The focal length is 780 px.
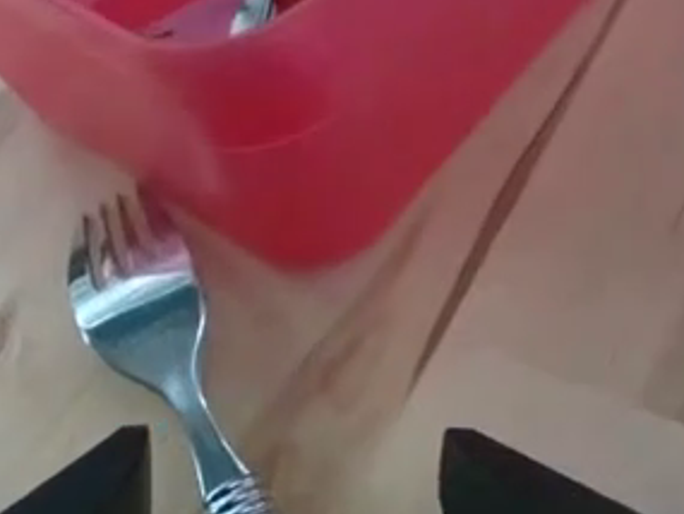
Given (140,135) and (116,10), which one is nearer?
(140,135)

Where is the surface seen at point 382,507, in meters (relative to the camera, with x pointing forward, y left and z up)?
(0.127, -0.006, -0.041)

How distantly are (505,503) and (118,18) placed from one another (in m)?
0.16

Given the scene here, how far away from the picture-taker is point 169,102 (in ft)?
0.34

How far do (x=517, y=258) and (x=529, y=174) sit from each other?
19 mm

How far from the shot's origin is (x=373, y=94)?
0.12 meters

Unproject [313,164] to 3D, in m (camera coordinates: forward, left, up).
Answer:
(0.118, 0.005, 0.014)

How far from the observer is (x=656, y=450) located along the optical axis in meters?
0.13

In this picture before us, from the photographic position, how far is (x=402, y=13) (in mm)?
113

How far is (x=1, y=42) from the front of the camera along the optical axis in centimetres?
14.2

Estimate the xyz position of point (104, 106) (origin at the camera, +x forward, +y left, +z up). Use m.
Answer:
(0.134, 0.042, 0.026)

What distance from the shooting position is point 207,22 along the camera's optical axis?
18.4 cm

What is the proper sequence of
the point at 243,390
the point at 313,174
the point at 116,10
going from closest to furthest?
the point at 313,174
the point at 243,390
the point at 116,10

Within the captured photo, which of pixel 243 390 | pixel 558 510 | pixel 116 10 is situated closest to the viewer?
pixel 558 510

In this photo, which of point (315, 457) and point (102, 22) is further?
point (315, 457)

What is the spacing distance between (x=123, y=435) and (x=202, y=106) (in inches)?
1.74

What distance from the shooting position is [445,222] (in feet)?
0.51

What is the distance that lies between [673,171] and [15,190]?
138mm

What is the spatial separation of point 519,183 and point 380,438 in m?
0.06

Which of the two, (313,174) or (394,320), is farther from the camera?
(394,320)

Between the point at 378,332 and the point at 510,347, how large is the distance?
0.02m

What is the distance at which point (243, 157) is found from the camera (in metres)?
0.11

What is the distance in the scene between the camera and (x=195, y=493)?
0.13 m
